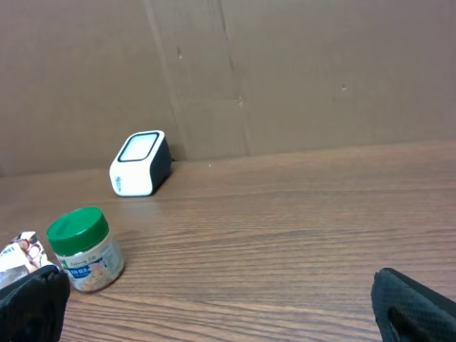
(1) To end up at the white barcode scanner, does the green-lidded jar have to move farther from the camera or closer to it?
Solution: Farther.
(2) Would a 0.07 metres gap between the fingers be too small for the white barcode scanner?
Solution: Yes.
